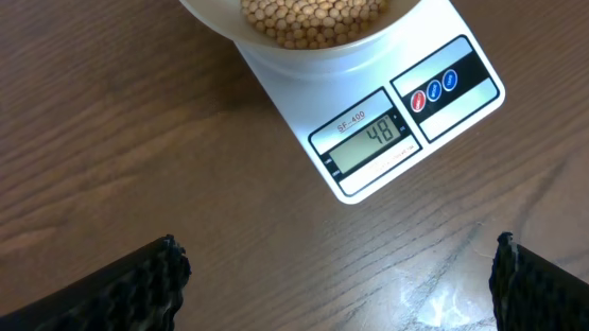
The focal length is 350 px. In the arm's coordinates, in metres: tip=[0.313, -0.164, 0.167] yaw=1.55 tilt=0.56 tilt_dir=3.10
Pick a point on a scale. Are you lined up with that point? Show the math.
Scale: at (399, 96)
Where the gripper would land: (338, 207)
Offset right in the picture: about 0.044 m
Offset up in the picture: about 0.083 m
Picture right, in the arm's axes = (cos(yaw), sin(yaw)) = (cos(1.55), sin(1.55)) = (0.021, 1.000)
Picture up, in the arm's axes = (-sin(yaw), cos(yaw)) = (-1.000, 0.021)
Move = offset right * picture right + offset up * picture up = 0.044 * (0.021, 1.000) + 0.083 * (-1.000, 0.021) = (-0.082, 0.046) m
Target = tip + move = (0.313, -0.164) + (-0.082, 0.046) = (0.231, -0.118) m
Distance to move = sqrt((-0.082)^2 + 0.046^2) = 0.094 m
Lined up (within 0.02 m)? 0.094 >= 0.02, so no
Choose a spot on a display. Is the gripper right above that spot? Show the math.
Display: at (378, 135)
Where the gripper would land: (338, 207)
Offset right in the picture: about 0.029 m
Offset up in the picture: about 0.055 m
Picture right, in the arm's axes = (cos(yaw), sin(yaw)) = (cos(1.55), sin(1.55)) = (0.021, 1.000)
Picture up, in the arm's axes = (-sin(yaw), cos(yaw)) = (-1.000, 0.021)
Move = offset right * picture right + offset up * picture up = 0.029 * (0.021, 1.000) + 0.055 * (-1.000, 0.021) = (-0.054, 0.030) m
Target = tip + move = (0.313, -0.164) + (-0.054, 0.030) = (0.259, -0.134) m
Distance to move = sqrt((-0.054)^2 + 0.030^2) = 0.062 m
Lined up (within 0.02 m)? 0.062 >= 0.02, so no
